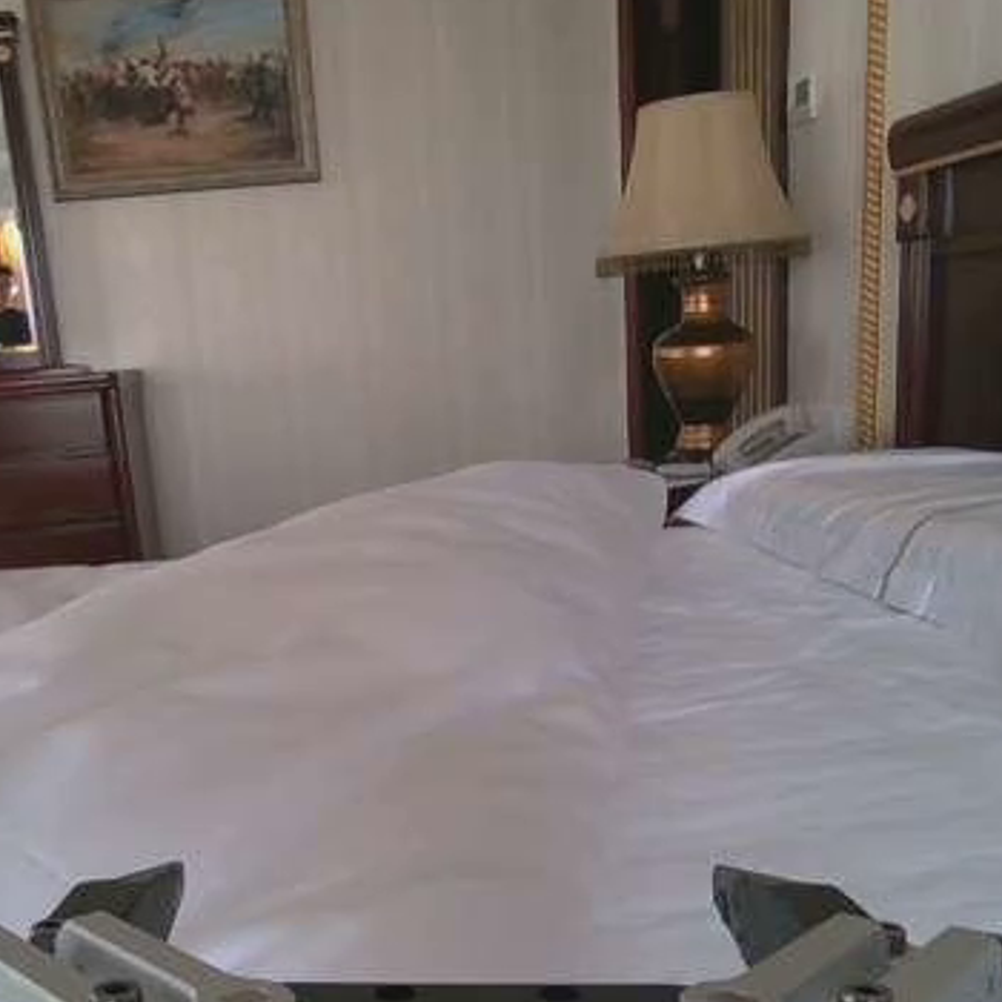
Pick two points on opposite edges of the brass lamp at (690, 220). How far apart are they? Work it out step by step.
Real size ≈ 57.9 cm
Edges: (647, 107), (749, 372)
Size in the image = √((749 - 647)² + (372 - 107)²) = 284 px
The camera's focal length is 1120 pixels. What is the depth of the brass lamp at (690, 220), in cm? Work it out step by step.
Depth = focal length · real size / size in the image = 1120 · 57.9 / 284 = 228.3 cm
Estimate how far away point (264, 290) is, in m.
3.514
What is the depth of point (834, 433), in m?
2.282
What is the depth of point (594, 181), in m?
3.530
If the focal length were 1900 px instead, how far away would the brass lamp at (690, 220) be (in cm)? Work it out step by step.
Depth = focal length · real size / size in the image = 1900 · 57.9 / 284 = 387.4 cm
